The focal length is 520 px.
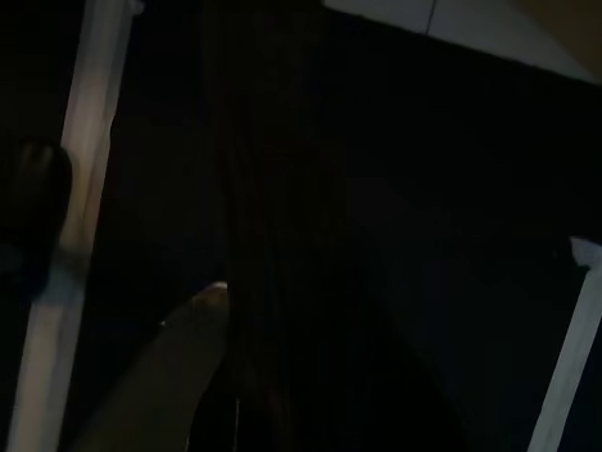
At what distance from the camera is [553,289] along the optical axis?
23.73 inches

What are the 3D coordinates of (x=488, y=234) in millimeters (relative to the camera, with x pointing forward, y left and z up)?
(594, -209, -9)

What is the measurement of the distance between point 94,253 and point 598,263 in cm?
56.6

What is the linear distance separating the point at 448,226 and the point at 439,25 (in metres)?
0.225

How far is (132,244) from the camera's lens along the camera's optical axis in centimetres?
55.2

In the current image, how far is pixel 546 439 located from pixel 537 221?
10.07 inches

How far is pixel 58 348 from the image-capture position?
1.811 feet

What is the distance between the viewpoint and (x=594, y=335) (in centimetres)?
60.9

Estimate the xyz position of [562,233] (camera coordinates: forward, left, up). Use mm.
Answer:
(601, -294, -8)

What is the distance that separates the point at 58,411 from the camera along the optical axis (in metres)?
0.556

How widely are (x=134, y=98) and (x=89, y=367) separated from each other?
0.989 ft

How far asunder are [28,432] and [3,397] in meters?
0.049

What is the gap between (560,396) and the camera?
0.612 m

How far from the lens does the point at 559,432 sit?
616 mm

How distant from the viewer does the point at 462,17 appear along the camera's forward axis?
595mm

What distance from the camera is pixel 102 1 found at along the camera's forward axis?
1.783 ft

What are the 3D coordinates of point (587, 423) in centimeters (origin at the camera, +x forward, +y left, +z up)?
(61.8, -33.2, -22.9)

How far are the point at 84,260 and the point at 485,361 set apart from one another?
0.467m
